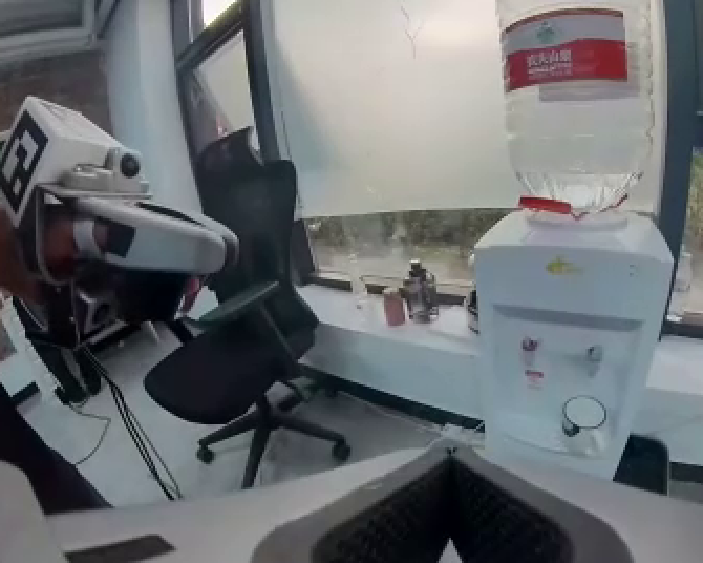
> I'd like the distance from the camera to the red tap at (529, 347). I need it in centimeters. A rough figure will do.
roughly 45 cm
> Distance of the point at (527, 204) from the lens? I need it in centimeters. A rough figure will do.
roughly 46 cm
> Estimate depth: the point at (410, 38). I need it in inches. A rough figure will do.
roughly 40 in
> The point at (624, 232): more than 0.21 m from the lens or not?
yes
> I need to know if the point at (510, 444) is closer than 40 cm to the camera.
no
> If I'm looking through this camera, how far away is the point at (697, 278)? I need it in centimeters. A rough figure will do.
roughly 62 cm
